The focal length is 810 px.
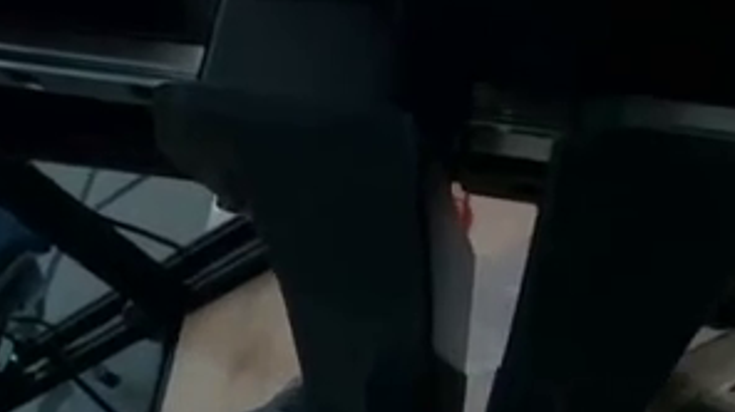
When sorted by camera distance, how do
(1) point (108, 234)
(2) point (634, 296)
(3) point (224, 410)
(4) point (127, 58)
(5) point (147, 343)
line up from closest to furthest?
1. (2) point (634, 296)
2. (4) point (127, 58)
3. (3) point (224, 410)
4. (1) point (108, 234)
5. (5) point (147, 343)

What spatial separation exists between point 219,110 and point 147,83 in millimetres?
29

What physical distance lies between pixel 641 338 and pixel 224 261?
2.169 ft

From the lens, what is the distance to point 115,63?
0.11m

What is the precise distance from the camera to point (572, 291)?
7.9 cm

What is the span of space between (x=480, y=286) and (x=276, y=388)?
17.2cm

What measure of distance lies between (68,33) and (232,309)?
59.5 centimetres

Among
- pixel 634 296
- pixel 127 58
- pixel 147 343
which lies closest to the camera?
pixel 634 296

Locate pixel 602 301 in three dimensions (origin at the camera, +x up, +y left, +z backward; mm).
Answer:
(-10, -23, -79)

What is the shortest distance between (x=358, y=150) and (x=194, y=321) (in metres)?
0.66

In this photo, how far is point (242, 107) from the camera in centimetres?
8.8

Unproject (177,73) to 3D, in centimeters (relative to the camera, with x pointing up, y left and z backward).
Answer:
(1.8, 2.6, -11.2)

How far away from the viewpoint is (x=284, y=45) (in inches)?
3.67

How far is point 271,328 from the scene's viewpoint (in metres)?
0.63

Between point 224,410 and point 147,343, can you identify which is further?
point 147,343

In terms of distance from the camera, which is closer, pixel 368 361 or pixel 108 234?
pixel 368 361

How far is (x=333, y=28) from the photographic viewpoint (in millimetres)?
93

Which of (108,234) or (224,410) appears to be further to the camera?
(108,234)

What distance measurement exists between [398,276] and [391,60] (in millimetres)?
24

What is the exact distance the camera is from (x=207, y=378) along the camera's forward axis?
643mm

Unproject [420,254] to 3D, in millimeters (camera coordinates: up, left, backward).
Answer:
(-5, -6, -85)

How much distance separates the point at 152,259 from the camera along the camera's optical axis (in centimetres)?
71.7

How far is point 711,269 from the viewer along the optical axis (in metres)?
0.08
